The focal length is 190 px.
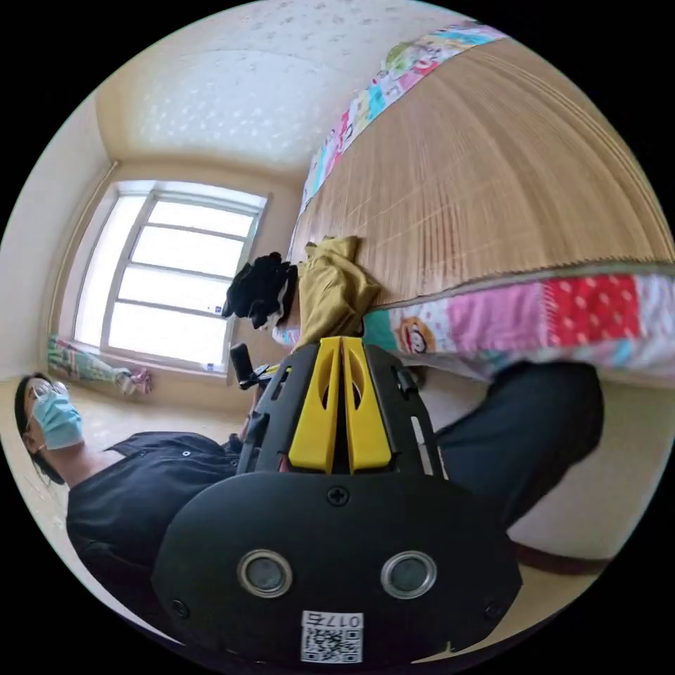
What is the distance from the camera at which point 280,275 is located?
0.914m

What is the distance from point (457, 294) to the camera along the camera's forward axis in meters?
0.203

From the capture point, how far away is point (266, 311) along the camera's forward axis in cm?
90.7

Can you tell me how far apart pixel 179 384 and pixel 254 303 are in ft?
4.483

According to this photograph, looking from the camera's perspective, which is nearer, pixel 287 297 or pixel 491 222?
pixel 491 222

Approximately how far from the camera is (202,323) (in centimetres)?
160.8

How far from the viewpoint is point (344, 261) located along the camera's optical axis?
1.479ft

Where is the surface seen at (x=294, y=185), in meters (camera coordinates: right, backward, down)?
(-0.436, -1.685, -1.720)

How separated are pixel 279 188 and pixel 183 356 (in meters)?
1.966

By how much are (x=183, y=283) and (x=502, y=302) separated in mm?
2187

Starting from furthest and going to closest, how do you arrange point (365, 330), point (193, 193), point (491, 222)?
point (193, 193) → point (365, 330) → point (491, 222)

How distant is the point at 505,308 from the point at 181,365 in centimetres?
215.7

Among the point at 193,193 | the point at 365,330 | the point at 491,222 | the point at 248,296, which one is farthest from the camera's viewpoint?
the point at 193,193

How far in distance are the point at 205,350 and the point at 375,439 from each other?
6.612ft

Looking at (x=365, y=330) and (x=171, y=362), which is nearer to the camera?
(x=365, y=330)

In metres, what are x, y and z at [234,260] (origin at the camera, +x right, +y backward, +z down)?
(-1.004, -1.702, -0.837)

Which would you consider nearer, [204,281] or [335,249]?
[335,249]

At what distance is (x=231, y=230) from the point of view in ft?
5.472

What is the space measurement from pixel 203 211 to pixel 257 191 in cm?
61.9

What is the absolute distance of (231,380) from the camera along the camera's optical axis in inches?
66.27

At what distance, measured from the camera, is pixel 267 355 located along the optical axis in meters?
1.721

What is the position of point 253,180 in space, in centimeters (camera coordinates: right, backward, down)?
(-84.7, -150.3, -169.8)

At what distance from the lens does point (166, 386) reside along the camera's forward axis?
142.0cm
